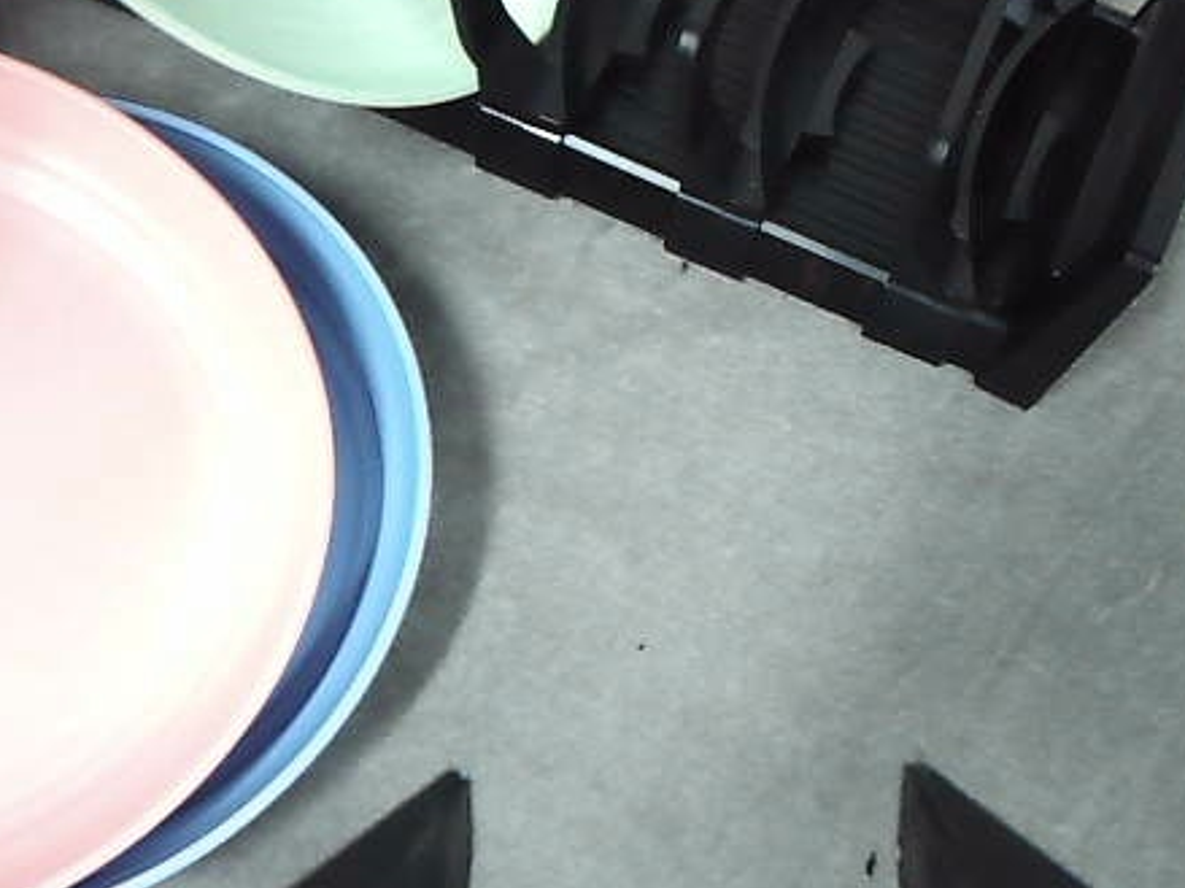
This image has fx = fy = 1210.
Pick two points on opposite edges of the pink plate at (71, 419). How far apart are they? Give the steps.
True span ≈ 17.8 cm
Edges: (64, 85), (64, 883)
Span in pixels = 883 - 85 = 798 px
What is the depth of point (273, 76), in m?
0.28
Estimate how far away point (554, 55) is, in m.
0.31
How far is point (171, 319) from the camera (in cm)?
30.9
